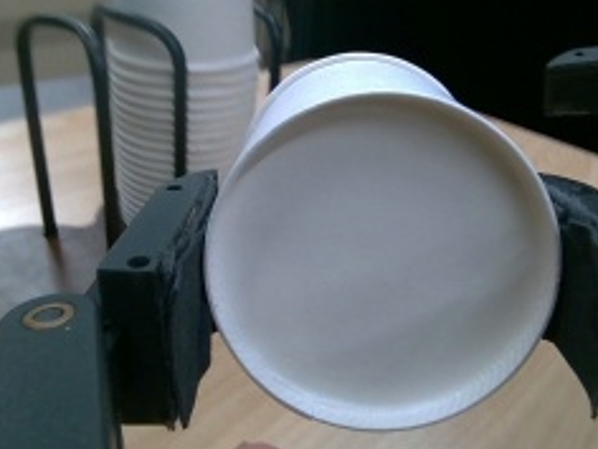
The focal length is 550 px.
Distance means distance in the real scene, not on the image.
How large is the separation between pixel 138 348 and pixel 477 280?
5.6cm

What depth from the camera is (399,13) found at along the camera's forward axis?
1.278m

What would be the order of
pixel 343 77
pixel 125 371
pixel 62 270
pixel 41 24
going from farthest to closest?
pixel 62 270, pixel 41 24, pixel 343 77, pixel 125 371

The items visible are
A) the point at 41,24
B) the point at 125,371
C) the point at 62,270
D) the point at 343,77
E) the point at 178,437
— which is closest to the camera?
the point at 125,371

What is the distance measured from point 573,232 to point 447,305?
0.025m

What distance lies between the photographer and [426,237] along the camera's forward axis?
0.094 meters

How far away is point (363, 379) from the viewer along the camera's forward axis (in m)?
0.097

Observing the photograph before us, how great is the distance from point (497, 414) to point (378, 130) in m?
0.187

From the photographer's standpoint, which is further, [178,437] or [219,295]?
[178,437]

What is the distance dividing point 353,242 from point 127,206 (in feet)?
0.782

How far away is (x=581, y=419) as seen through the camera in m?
0.234

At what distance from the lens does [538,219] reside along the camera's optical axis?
0.299 feet

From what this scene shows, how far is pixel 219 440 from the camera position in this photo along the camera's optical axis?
215 mm

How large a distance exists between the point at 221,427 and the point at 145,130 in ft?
0.469

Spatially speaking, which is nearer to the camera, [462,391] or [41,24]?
[462,391]

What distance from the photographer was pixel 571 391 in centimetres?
24.8

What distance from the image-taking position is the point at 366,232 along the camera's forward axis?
9.4cm

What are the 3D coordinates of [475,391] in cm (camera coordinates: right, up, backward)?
(3.0, -2.8, -9.4)

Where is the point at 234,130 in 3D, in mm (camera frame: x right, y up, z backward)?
(-33, 48, -281)

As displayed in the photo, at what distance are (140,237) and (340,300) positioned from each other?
0.035 m

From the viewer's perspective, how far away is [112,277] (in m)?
0.076

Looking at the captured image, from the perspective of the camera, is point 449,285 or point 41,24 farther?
point 41,24

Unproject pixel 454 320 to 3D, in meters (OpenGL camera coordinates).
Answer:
(0.027, -0.017, -0.095)
